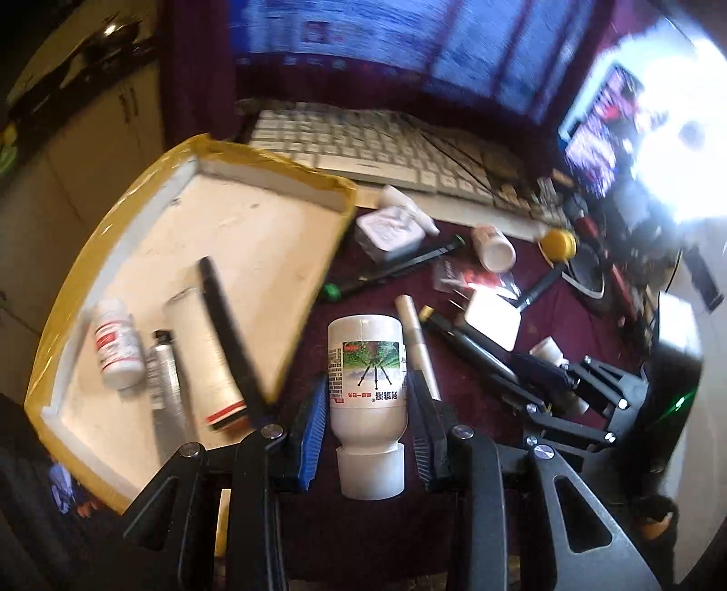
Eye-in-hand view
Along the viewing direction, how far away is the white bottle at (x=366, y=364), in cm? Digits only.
10.7

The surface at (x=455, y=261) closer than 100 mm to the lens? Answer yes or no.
No

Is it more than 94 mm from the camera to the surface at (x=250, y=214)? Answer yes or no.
Yes

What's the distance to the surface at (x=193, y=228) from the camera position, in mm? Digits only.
211

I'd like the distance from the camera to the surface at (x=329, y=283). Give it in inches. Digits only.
8.2

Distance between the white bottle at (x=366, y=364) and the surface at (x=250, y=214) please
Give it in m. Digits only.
0.195

